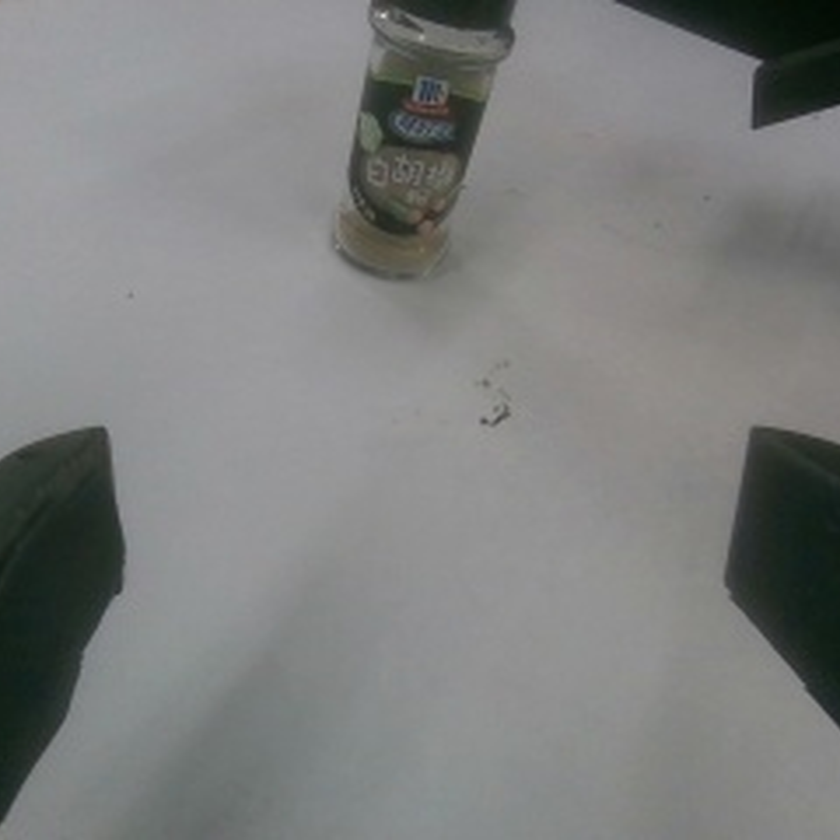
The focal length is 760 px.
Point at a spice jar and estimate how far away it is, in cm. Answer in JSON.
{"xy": [446, 40], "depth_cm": 20.1}
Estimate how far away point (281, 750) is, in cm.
14.9
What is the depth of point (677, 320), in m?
0.275
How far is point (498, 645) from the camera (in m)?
0.173
